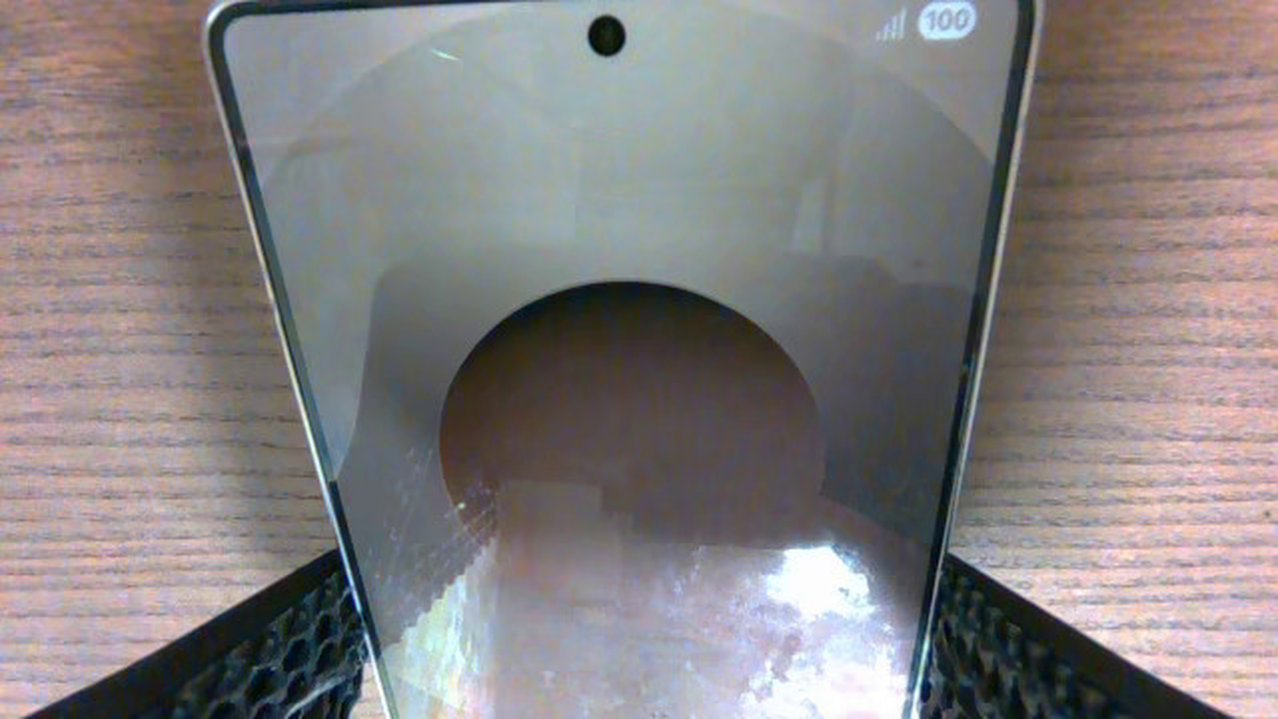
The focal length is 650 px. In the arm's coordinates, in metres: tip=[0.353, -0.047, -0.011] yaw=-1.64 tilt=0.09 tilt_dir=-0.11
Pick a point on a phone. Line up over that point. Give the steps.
Phone: pixel (628, 212)
Spot straight below the gripper: (637, 589)
Offset right in the image ≈ -0.002 m
Offset up in the image ≈ 0.055 m
Image right, in the arm's axes = (cos(yaw), sin(yaw)) = (cos(-1.64), sin(-1.64)) = (-0.069, -0.998)
Image up, in the arm's axes = (-sin(yaw), cos(yaw)) = (0.998, -0.069)
Move = offset right × image right + offset up × image up = -0.002 × (-0.069, -0.998) + 0.055 × (0.998, -0.069) = (0.055, -0.002) m
Target = tip + move = (0.353, -0.047) + (0.055, -0.002) = (0.408, -0.049) m
Length of the move = √(0.055² + (-0.002)²) = 0.055 m
Lined up before moving (within 0.02 m)? 0.055 ≥ 0.02, so no
